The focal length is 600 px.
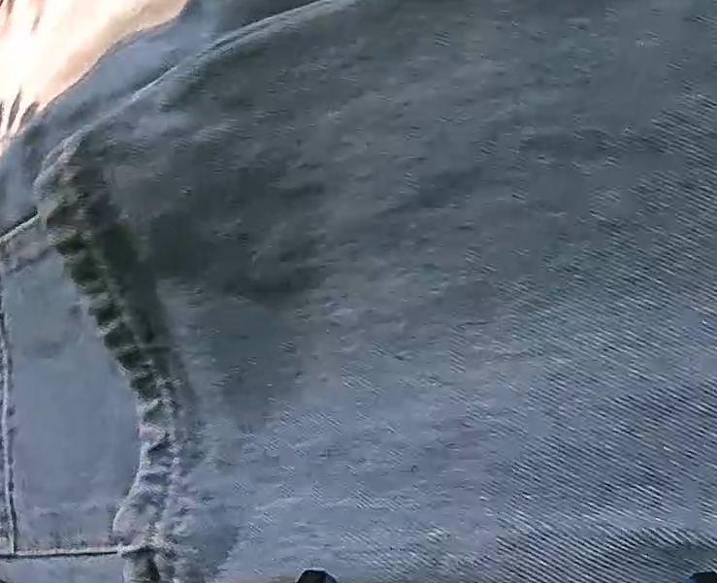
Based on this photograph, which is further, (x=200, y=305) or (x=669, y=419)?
(x=200, y=305)

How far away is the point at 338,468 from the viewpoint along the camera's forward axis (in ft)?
0.43

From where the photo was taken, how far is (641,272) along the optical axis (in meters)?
0.11

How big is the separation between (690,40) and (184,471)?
0.16 metres

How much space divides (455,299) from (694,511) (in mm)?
65

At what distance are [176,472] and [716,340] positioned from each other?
13.5cm

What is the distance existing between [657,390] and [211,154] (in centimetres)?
11.8

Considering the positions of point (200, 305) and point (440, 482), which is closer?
point (440, 482)

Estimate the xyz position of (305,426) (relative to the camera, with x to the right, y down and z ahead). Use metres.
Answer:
(-0.013, 0.031, 0.140)

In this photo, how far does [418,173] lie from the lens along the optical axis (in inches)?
5.09

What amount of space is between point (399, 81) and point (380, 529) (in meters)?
0.10

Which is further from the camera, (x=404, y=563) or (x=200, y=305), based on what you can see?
(x=200, y=305)

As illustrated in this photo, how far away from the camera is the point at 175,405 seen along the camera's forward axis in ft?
0.52

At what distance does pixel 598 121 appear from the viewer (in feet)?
0.37

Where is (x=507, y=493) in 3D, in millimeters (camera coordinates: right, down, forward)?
(28, 38, 107)

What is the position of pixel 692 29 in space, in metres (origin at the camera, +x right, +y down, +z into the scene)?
(0.064, -0.059, 0.104)

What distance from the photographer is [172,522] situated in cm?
14.6

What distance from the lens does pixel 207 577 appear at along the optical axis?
0.14 m

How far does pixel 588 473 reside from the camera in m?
0.10

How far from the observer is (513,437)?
11.1cm

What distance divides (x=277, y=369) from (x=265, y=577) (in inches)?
1.96
